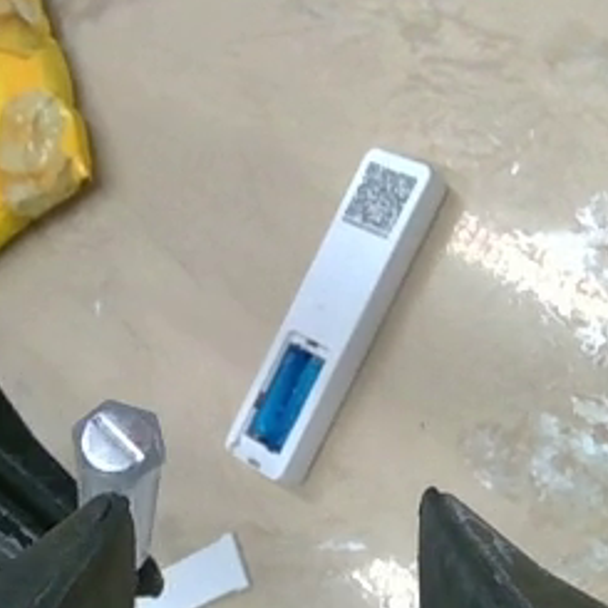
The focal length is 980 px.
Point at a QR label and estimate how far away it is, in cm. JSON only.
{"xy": [385, 192], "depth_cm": 41.5}
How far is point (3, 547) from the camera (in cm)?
19.7
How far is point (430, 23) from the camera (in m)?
0.443
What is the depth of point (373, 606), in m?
0.406
